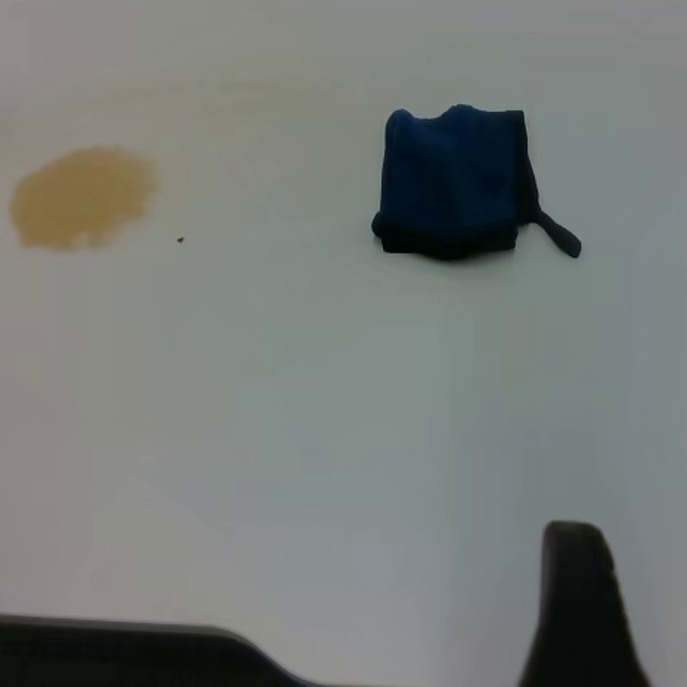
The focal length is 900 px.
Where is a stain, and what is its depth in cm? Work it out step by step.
Pixel: (82, 195)
Edge pixels: (9, 207), (157, 189)
Size in pixels = sqrt((157 - 9)^2 + (207 - 189)^2) = 149 px
Actual size: about 9.7 cm
Distance = focal length * actual size / size in pixels = 900 * 9.7 / 149 = 58.6 cm
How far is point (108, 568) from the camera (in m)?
0.478
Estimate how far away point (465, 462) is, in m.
0.508
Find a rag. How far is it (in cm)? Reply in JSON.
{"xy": [452, 181], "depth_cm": 58.5}
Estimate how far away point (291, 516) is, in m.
0.493
